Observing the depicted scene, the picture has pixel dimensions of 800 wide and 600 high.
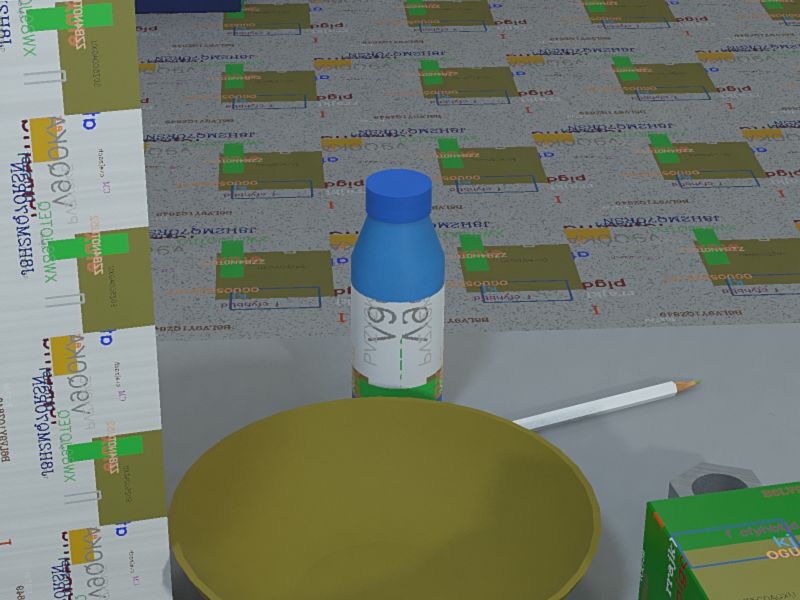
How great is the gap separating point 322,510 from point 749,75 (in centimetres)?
263.7

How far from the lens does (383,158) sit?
2.981 m

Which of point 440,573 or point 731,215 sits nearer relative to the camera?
point 440,573

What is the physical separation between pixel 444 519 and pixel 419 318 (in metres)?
0.097

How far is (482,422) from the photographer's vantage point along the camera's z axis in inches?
31.59

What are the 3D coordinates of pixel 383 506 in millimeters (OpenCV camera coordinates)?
(-7, 90, 804)

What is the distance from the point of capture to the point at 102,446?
684 mm

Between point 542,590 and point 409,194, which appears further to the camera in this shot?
point 409,194

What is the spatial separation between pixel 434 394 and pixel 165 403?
132 millimetres

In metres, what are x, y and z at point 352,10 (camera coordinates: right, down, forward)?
(-0.092, -0.559, 3.581)

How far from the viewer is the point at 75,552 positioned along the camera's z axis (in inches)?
27.69

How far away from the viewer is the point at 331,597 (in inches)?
29.87

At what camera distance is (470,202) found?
2842 mm

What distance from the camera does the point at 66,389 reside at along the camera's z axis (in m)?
0.669

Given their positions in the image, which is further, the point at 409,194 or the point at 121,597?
the point at 409,194

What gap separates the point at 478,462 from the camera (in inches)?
31.56

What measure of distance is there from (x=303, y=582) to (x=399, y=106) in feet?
8.015

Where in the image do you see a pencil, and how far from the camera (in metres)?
(604, 405), 0.887 metres
